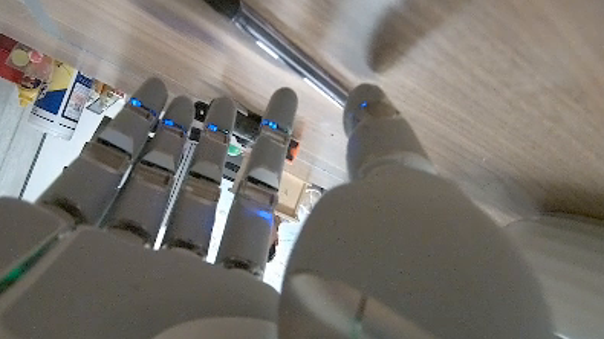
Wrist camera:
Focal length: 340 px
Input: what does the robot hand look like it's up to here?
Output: It seems to be reaching for the dark, shiny stick-like object on the wooden surface.
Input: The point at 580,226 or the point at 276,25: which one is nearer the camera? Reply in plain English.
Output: Between the point at 580,226 and the point at 276,25, the lens is nearest to the point at 276,25.
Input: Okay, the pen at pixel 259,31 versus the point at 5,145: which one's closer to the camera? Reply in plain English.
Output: Between the point at 5,145 and the pen at pixel 259,31, the nearer to the camera turns out to be the pen at pixel 259,31.
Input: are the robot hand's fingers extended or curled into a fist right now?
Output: extended, not in a fist
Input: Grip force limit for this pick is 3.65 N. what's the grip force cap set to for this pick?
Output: 3.65 N
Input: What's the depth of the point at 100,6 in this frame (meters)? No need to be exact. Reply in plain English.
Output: The point at 100,6 appears at a camera distance of 0.19 m.
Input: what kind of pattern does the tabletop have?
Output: light wood grain
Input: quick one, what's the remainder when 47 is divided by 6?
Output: The remainder is 5, since 6 times 7 is 42.
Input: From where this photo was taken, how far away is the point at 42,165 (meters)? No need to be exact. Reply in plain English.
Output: From the lens, the point at 42,165 is about 1.90 m away.
